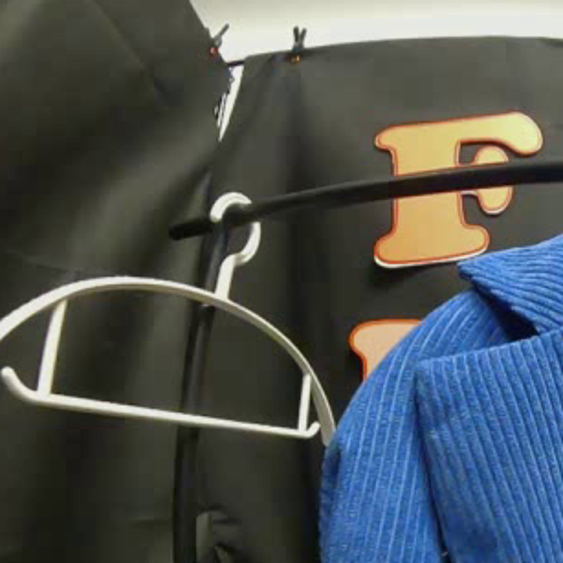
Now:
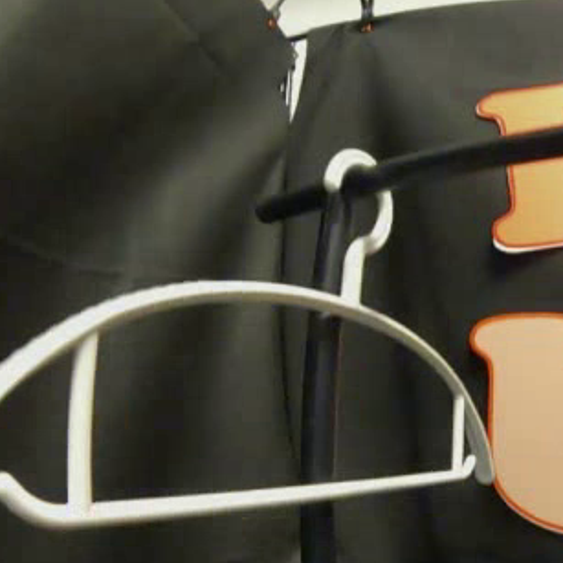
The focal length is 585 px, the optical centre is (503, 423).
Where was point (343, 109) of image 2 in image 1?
[267, 132]
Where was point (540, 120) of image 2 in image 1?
[422, 155]
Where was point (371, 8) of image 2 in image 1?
[302, 40]
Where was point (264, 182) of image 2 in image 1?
[191, 196]
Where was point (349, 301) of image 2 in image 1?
[222, 298]
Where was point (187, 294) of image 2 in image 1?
[127, 283]
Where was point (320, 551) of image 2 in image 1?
[189, 463]
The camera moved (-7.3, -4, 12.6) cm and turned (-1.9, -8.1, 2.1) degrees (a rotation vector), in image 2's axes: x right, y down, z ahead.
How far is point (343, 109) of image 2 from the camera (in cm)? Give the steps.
Same point in image 1: (267, 132)
Lens distortion: too large to triangulate
Depth ≈ 78.8 cm
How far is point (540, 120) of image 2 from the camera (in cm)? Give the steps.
Same point in image 1: (422, 155)
Lens distortion: too large to triangulate
Depth ≈ 72.8 cm
